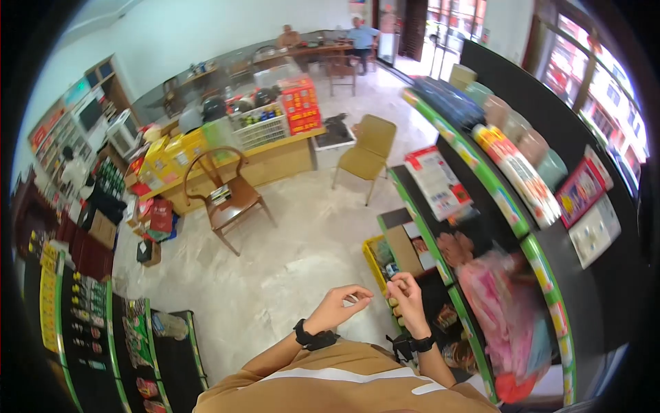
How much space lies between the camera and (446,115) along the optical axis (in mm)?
480

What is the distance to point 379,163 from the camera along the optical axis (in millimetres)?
1756

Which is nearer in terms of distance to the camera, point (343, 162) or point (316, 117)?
point (316, 117)

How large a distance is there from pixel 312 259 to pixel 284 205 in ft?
1.85

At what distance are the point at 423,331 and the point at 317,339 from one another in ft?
0.77

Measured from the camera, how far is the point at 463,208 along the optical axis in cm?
75.1

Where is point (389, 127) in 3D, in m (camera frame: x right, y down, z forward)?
(0.479, -0.710, 1.667)

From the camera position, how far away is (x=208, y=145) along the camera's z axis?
4.586ft

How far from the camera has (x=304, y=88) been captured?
1418 mm

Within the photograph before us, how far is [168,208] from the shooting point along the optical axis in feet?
5.39

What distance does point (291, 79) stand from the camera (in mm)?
1517

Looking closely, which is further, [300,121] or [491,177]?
[300,121]

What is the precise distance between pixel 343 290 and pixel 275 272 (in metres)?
1.39

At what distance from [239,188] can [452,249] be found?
1.60m

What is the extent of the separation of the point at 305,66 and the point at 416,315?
4.16 metres

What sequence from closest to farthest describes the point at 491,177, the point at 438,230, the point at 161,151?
the point at 491,177 → the point at 438,230 → the point at 161,151

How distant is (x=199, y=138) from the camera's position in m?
1.34

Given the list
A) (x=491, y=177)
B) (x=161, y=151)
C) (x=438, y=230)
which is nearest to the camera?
(x=491, y=177)

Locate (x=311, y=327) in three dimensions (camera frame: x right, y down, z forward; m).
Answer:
(-0.046, 0.242, 0.390)

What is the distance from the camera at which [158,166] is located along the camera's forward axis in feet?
4.24

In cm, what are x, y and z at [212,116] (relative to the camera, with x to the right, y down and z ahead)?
(-90.9, -70.8, 129.1)

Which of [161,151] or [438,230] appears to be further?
[161,151]

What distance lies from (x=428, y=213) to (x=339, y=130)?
1.65 m
